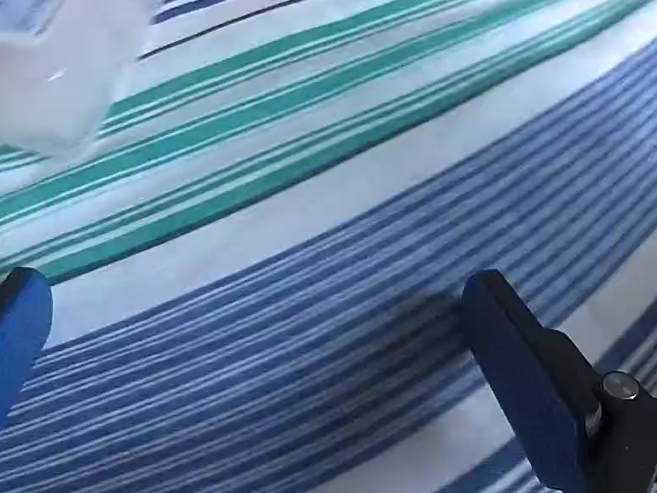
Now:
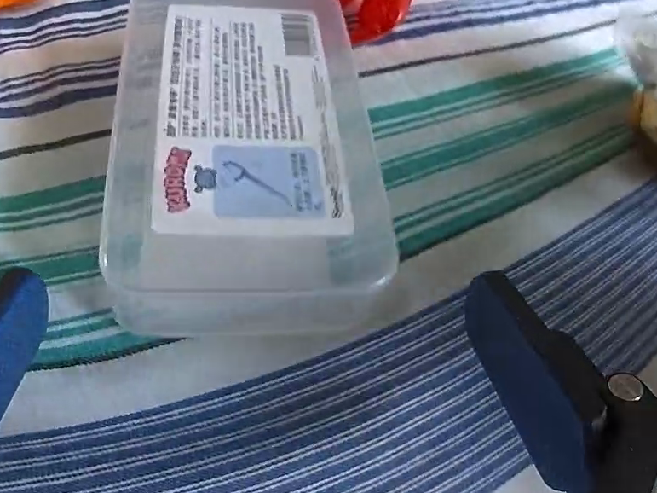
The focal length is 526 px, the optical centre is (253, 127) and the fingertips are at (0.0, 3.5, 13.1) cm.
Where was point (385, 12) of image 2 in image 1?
out of view
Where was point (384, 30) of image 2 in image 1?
out of view
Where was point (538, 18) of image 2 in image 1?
out of view
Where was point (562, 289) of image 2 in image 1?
[521, 182]
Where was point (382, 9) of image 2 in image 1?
out of view
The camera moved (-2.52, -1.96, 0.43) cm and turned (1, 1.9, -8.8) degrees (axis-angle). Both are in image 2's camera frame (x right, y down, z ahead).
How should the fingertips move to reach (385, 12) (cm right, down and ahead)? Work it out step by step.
Match in image 1: out of view, so can't triangulate
Depth by eye ≈ 16.8 cm
Right of the camera ≈ 4.4 cm
Down from the camera ≈ -3.8 cm
Offset = (right, down, depth) - fingertips = (4.4, -3.8, 16.8) - (0.0, 3.5, 13.1) = (4.4, -7.3, 3.7) cm
Is that point where the fingertips would close? no
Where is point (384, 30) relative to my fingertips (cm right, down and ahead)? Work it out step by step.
Match in image 1: out of view, so can't triangulate
Depth by eye ≈ 17.1 cm
Right of the camera ≈ 4.4 cm
Down from the camera ≈ -3.3 cm
Offset = (right, down, depth) - fingertips = (4.4, -3.3, 17.1) - (0.0, 3.5, 13.1) = (4.4, -6.8, 4.0) cm
Is that point where the fingertips would close? no
